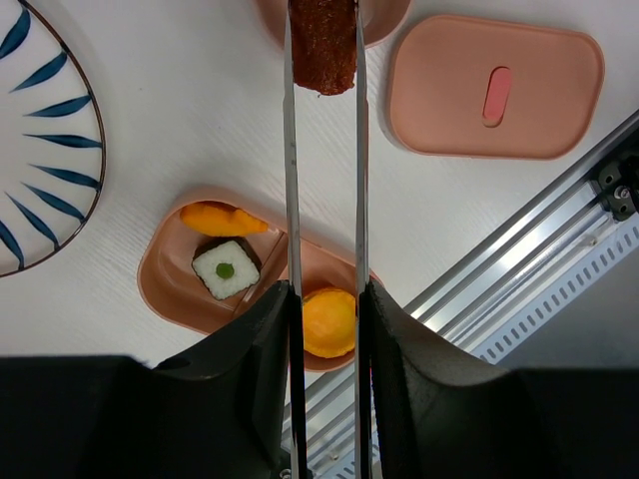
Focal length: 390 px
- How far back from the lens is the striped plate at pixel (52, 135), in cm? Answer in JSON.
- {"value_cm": 25.5}
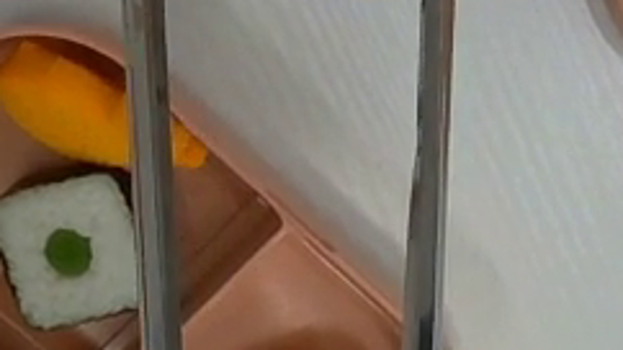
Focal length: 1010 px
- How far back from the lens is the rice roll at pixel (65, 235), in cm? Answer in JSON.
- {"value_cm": 28.2}
